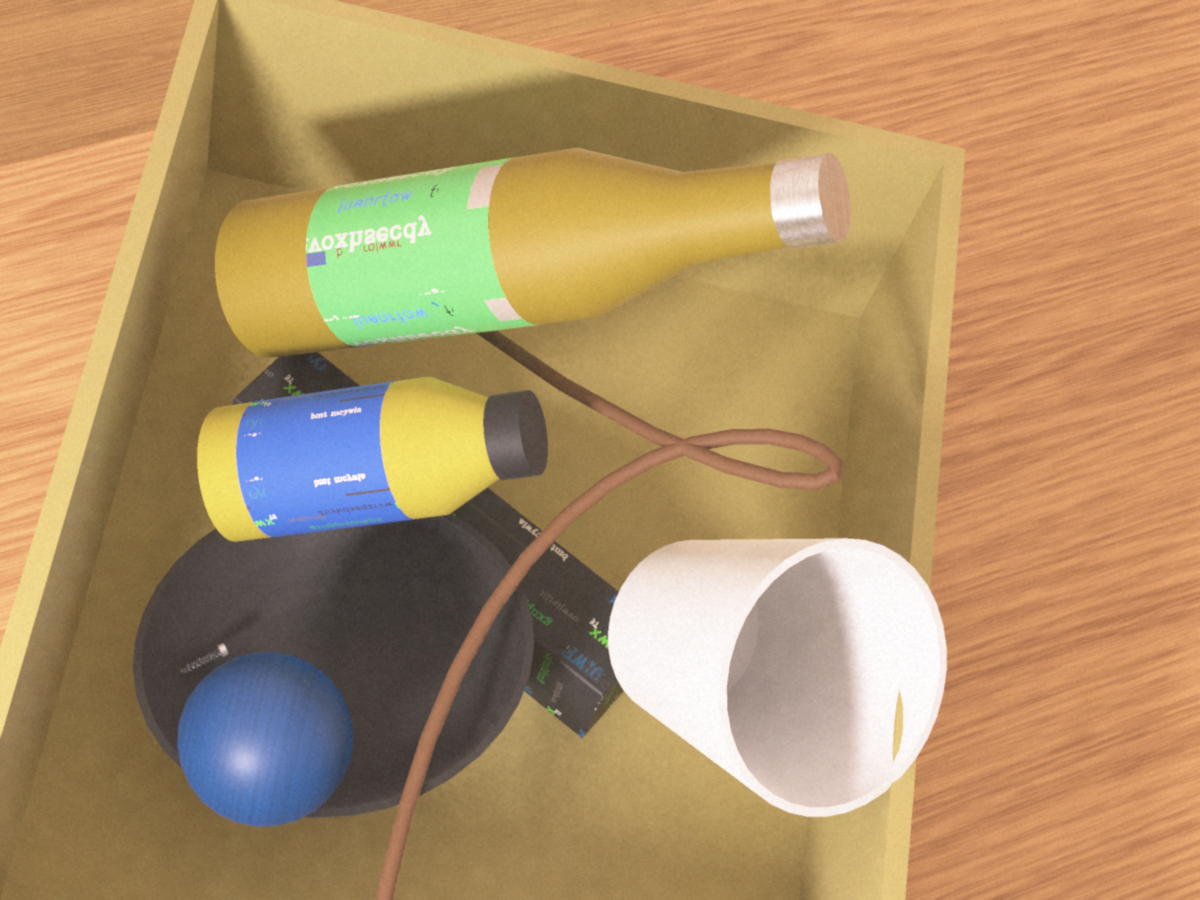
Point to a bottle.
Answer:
(501, 244)

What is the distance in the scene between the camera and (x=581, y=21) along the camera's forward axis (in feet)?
7.224

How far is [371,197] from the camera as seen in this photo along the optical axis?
84.0 cm

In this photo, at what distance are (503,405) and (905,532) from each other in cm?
15.3

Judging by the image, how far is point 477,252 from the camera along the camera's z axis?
81.3 cm

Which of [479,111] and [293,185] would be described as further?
[293,185]

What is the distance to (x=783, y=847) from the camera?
2.912 feet

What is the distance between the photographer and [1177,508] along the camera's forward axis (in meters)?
0.998

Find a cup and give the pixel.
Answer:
[785, 662]

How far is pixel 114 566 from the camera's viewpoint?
2.924 feet

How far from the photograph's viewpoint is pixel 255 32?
90.2cm

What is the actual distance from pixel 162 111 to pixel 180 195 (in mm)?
57

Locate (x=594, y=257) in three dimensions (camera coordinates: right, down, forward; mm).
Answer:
(-2, -66, 801)

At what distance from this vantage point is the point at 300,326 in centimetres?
85.6

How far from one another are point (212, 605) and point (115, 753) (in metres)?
0.064

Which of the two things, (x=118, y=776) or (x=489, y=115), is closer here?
(x=118, y=776)

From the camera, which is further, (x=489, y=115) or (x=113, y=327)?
(x=489, y=115)

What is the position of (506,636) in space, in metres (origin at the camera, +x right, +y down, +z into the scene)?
(-0.033, 0.067, 0.840)

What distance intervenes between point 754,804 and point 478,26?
1.397m
